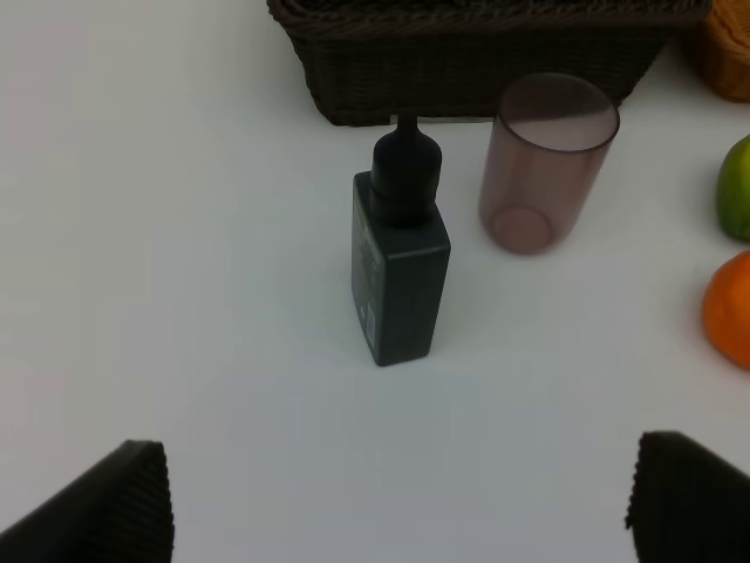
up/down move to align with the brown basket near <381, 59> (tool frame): 2.9 cm up
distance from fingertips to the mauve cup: 33.0 cm
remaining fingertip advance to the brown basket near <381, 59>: 38.5 cm
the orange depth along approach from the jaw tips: 26.6 cm
